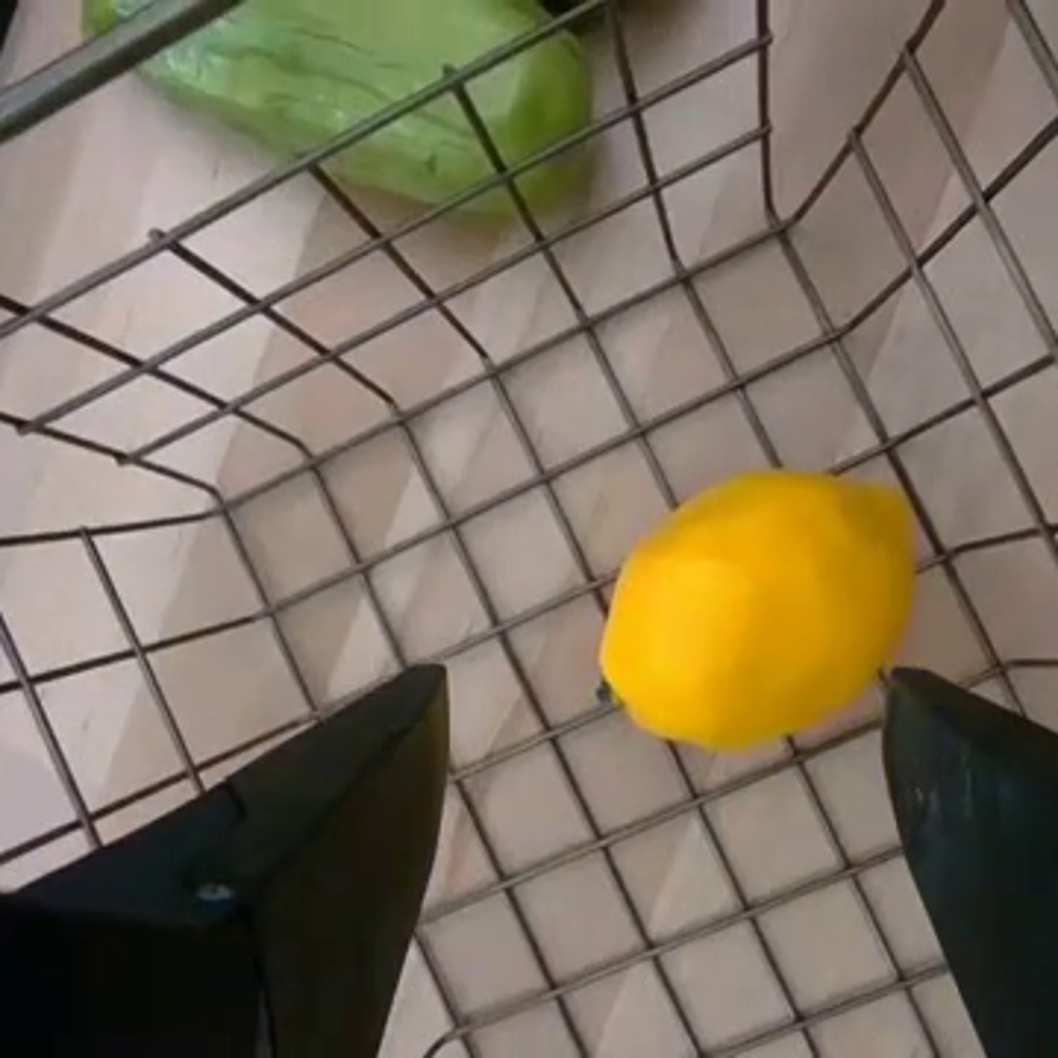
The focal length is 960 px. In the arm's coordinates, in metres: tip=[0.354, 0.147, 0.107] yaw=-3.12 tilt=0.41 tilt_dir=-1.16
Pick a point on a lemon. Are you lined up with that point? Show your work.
Lemon: pixel (759, 606)
Where the gripper would land: (708, 647)
Error right in the picture ≈ 0.010 m
Error up in the picture ≈ 0.008 m
Picture right, in the arm's axes = (cos(yaw), sin(yaw)) = (cos(-3.12), sin(-3.12)) = (-1.000, -0.022)
Picture up, in the arm's axes = (-sin(yaw), cos(yaw)) = (0.022, -1.000)
Move = error right × picture right + error up × picture up = 0.010 × (-1.000, -0.022) + 0.008 × (0.022, -1.000) = (-0.010, -0.008) m
Goal = tip + move = (0.354, 0.147) + (-0.010, -0.008) = (0.344, 0.139) m
Distance to move = √((-0.010)² + (-0.008)²) = 0.013 m
Lined up (within 0.02 m)? 0.013 < 0.02, so yes
